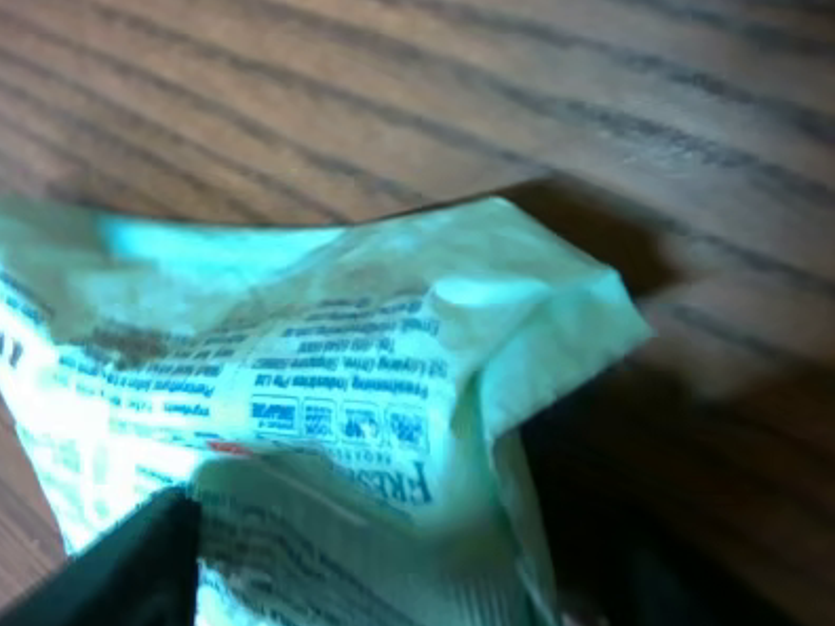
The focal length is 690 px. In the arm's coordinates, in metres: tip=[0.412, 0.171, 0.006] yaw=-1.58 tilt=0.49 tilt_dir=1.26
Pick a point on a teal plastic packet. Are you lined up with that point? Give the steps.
Teal plastic packet: at (306, 372)
Going straight down, the gripper lands at: (414, 526)
Offset right in the picture: about -0.010 m
Offset up in the picture: about 0.026 m
Picture right, in the arm's axes = (cos(yaw), sin(yaw)) = (cos(-1.58), sin(-1.58)) = (-0.009, -1.000)
Picture up, in the arm's axes = (-sin(yaw), cos(yaw)) = (1.000, -0.009)
Move = offset right * picture right + offset up * picture up = -0.010 * (-0.009, -1.000) + 0.026 * (1.000, -0.009) = (0.026, 0.010) m
Target = tip + move = (0.412, 0.171) + (0.026, 0.010) = (0.438, 0.181) m
Distance to move = sqrt(0.026^2 + 0.010^2) = 0.028 m
Lined up (within 0.02 m)? 0.028 >= 0.02, so no
